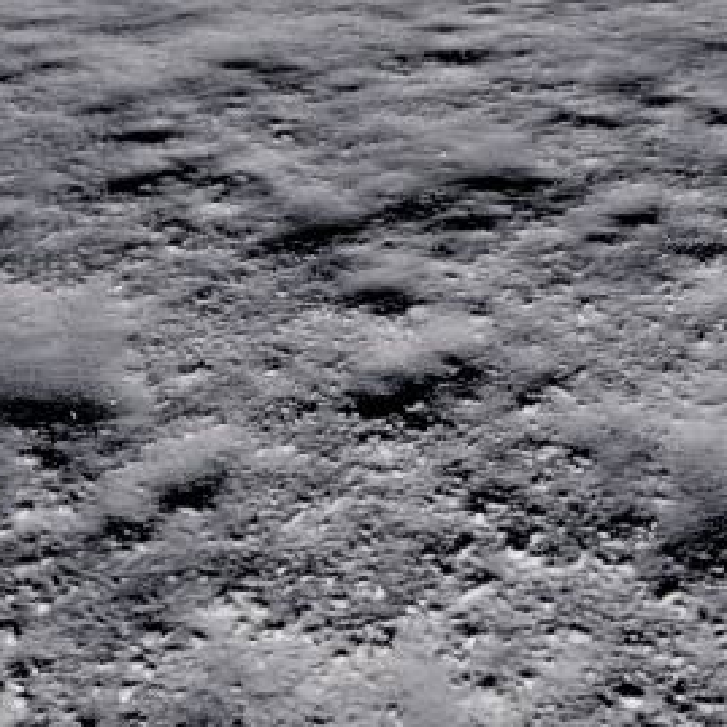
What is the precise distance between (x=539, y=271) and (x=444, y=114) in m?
2.98

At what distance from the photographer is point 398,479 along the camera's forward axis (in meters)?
5.22

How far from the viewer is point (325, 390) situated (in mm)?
5852

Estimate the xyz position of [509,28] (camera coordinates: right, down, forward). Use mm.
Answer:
(1876, -4303, 10472)

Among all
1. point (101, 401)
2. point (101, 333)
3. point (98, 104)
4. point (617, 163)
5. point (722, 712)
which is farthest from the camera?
point (98, 104)

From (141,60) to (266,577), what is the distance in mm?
8294

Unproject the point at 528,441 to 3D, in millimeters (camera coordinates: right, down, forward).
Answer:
(994, 437, 5300)

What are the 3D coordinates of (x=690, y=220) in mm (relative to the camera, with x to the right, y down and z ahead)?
(2659, -1173, 6813)

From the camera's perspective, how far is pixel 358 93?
944cm

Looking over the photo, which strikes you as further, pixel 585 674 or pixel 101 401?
pixel 101 401

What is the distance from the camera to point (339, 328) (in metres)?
6.32

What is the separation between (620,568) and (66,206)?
19.7 ft

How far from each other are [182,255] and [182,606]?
3.36 metres

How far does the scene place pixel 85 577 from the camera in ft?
16.4

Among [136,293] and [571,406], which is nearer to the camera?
[571,406]

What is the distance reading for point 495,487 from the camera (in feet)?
16.7

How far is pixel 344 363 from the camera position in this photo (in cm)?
603

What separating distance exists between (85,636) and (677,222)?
509cm

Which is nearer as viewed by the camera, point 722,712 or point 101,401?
point 722,712

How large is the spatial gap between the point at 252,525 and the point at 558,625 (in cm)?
174

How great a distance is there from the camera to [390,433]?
18.0 feet

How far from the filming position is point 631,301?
20.2ft

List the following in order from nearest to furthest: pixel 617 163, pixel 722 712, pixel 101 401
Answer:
pixel 722 712
pixel 101 401
pixel 617 163
